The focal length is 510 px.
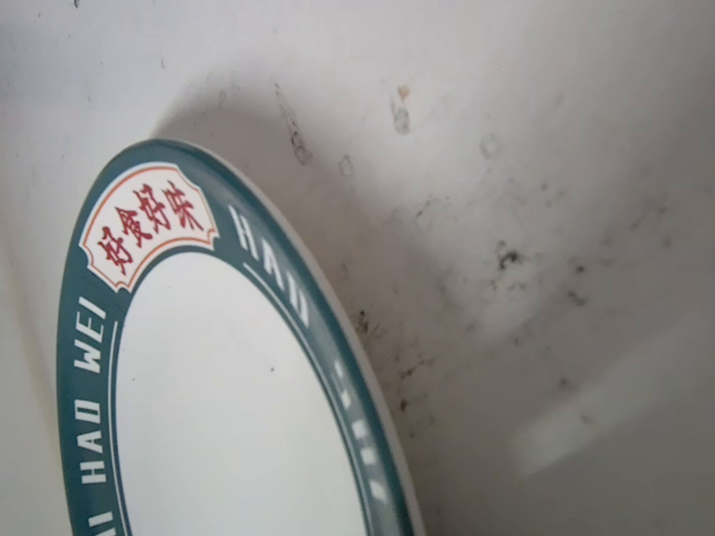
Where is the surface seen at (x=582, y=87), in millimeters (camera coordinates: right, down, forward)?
(32, -24, 72)

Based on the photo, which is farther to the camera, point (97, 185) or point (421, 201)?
point (97, 185)

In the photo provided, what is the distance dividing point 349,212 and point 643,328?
0.198 ft

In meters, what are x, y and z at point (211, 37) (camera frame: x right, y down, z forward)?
(-0.038, -0.057, 0.143)

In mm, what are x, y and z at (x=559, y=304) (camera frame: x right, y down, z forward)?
(31, 5, 76)

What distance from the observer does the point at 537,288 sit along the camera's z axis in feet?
0.257

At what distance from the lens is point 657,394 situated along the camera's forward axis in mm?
66

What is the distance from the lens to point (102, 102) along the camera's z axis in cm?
20.0

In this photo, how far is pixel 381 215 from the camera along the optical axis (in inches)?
4.00

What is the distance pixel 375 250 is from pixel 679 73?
58 mm

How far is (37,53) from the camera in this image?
0.249m

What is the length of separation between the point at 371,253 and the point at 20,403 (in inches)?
9.47

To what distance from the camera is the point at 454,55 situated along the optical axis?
87 mm

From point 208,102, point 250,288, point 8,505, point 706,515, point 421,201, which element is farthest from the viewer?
point 8,505

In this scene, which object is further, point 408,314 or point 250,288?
point 250,288

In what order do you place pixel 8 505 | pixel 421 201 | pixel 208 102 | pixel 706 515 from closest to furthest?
pixel 706 515 < pixel 421 201 < pixel 208 102 < pixel 8 505

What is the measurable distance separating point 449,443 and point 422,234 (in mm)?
36

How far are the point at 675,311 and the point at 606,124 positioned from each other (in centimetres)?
2.6

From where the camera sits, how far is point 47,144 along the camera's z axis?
248 millimetres

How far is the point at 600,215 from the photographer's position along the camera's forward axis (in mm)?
71

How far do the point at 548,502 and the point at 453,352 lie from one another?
0.028 m

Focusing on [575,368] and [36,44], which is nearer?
[575,368]

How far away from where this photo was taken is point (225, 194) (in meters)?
0.111
